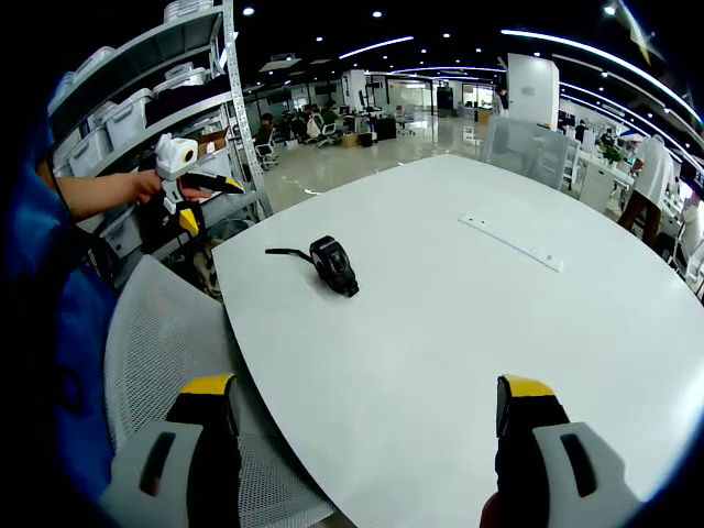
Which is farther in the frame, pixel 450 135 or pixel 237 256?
pixel 450 135

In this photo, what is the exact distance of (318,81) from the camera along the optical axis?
4.835m

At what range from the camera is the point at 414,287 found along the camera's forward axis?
0.407 meters

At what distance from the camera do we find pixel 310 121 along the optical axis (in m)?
4.436

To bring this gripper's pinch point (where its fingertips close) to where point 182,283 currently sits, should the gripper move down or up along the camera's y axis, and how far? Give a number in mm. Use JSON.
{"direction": "up", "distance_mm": 37}

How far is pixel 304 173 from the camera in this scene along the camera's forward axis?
3.451 m

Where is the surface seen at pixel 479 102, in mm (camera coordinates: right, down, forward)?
(3100, -4390, 4380)

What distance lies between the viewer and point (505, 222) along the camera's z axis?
1.751ft

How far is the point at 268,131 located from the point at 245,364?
467.6cm

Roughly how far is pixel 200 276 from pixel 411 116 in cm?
587.8

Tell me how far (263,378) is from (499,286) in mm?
434

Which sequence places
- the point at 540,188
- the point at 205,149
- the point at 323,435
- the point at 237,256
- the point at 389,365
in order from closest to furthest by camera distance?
the point at 323,435, the point at 389,365, the point at 237,256, the point at 540,188, the point at 205,149

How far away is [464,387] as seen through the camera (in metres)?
0.261

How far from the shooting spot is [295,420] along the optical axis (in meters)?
0.252

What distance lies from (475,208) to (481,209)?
1.7 cm

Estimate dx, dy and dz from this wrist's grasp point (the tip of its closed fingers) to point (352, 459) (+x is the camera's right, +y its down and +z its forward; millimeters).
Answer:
(-14, 163, 85)

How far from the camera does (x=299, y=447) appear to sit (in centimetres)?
22.4

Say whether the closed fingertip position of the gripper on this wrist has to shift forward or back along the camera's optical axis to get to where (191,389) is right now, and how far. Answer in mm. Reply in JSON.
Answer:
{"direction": "back", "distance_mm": 55}

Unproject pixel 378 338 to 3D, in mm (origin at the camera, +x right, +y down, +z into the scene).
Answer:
(27, 103, 340)

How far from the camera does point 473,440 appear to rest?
0.204 meters

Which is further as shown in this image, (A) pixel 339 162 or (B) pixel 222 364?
(A) pixel 339 162

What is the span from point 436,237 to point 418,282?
0.154 m

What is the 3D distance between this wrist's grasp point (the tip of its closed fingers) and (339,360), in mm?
207

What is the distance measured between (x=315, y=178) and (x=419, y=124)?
11.464 ft

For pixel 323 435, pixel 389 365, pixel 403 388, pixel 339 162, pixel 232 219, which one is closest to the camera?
pixel 323 435

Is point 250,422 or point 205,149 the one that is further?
point 205,149

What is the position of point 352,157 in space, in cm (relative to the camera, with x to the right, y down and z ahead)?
(-14.5, -193.9, 371.6)
